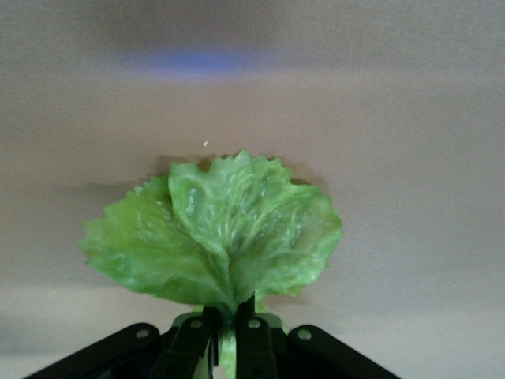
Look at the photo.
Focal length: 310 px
Q: From end to end, how long is the lettuce leaf, in inches?
A: about 3.7 inches
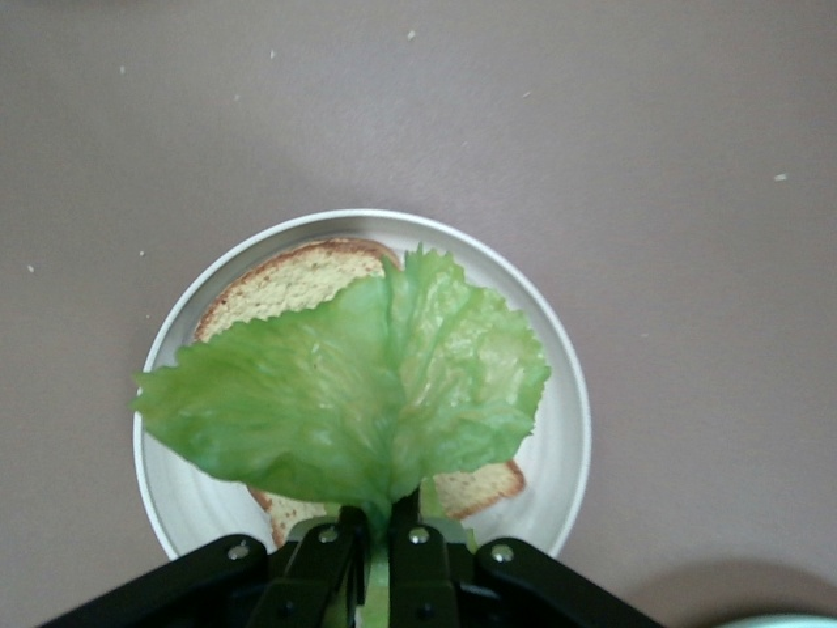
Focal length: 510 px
Q: From end to end, how long is the lettuce, in inches?
A: about 3.5 inches
